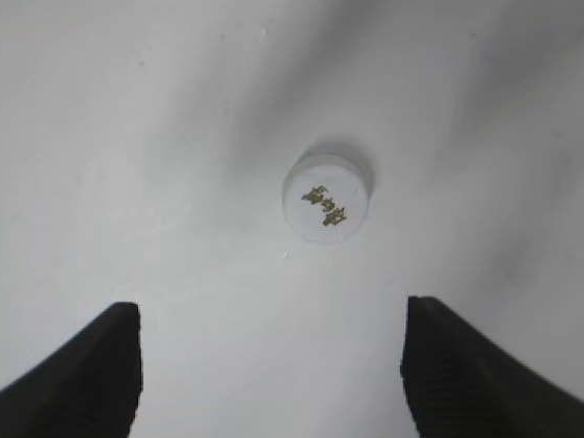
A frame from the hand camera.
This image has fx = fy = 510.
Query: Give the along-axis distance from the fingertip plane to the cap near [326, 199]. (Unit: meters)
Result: To be level with the cap near [326, 199], the gripper must still advance 0.051 meters.
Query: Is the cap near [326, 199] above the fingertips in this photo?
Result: Yes.
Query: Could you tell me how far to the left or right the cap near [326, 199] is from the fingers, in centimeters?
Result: With respect to the gripper tips, the lateral displacement of the cap near [326, 199] is 1.8 centimeters to the right.
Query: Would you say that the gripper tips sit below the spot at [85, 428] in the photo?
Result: No.
